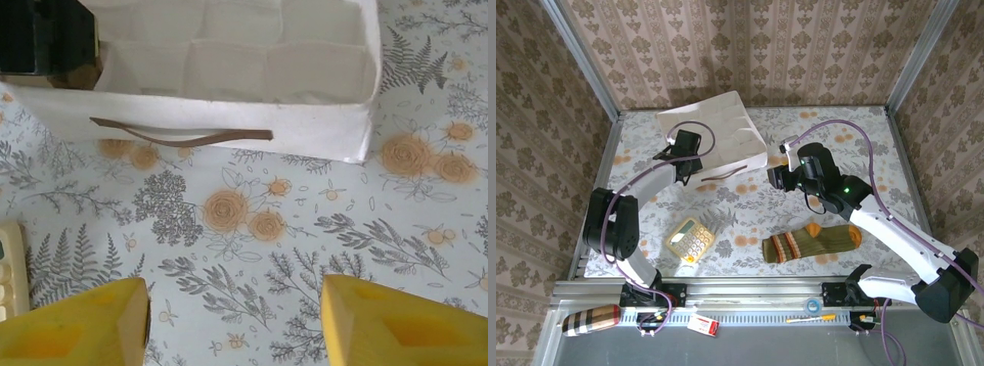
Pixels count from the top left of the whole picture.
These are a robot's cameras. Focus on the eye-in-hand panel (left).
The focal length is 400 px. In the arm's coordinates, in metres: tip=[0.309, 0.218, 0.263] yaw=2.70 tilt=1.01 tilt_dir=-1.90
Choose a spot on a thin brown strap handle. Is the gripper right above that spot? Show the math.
Thin brown strap handle: at (181, 143)
Spot straight below the gripper: (292, 362)
Error right in the picture ≈ -0.081 m
Error up in the picture ≈ 0.175 m
Picture right, in the arm's axes = (cos(yaw), sin(yaw)) = (cos(2.70), sin(2.70)) = (-0.904, 0.427)
Picture up, in the arm's axes = (-sin(yaw), cos(yaw)) = (-0.427, -0.904)
Move = error right * picture right + error up * picture up = -0.081 * (-0.904, 0.427) + 0.175 * (-0.427, -0.904) = (-0.002, -0.193) m
Target = tip + move = (0.309, 0.218) + (-0.002, -0.193) = (0.307, 0.025) m
Distance to move = sqrt((-0.002)^2 + (-0.193)^2) = 0.193 m
Lined up (within 0.02 m)? 0.193 >= 0.02, so no
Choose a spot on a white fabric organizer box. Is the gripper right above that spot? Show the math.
White fabric organizer box: at (207, 119)
Spot straight below the gripper: (292, 362)
Error right in the picture ≈ -0.047 m
Error up in the picture ≈ 0.170 m
Picture right, in the arm's axes = (cos(yaw), sin(yaw)) = (cos(2.70), sin(2.70)) = (-0.904, 0.427)
Picture up, in the arm's axes = (-sin(yaw), cos(yaw)) = (-0.427, -0.904)
Move = error right * picture right + error up * picture up = -0.047 * (-0.904, 0.427) + 0.170 * (-0.427, -0.904) = (-0.030, -0.174) m
Target = tip + move = (0.309, 0.218) + (-0.030, -0.174) = (0.279, 0.044) m
Distance to move = sqrt((-0.030)^2 + (-0.174)^2) = 0.177 m
Lined up (within 0.02 m)? 0.177 >= 0.02, so no
